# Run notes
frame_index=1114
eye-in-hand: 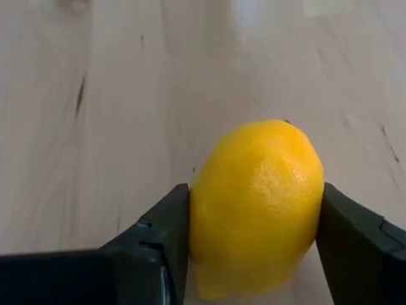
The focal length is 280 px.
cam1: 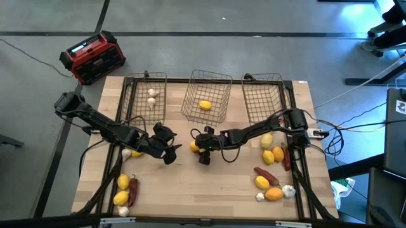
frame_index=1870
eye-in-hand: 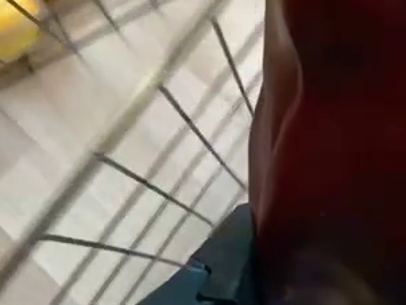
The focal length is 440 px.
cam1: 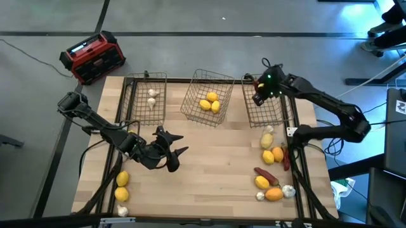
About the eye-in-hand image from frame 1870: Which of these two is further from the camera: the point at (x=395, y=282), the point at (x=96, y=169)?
point at (x=96, y=169)
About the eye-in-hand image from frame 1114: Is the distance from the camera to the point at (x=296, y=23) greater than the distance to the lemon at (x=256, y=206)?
yes
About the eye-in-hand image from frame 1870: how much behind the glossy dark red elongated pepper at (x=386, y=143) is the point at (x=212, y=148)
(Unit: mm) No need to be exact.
183
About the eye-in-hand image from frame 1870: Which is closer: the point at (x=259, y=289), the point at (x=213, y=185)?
point at (x=259, y=289)
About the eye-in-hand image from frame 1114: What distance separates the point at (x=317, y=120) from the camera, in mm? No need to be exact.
134
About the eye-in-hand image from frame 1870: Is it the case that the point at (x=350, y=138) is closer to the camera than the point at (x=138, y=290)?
yes
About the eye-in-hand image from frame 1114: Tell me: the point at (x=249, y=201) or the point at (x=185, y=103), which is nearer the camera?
point at (x=249, y=201)
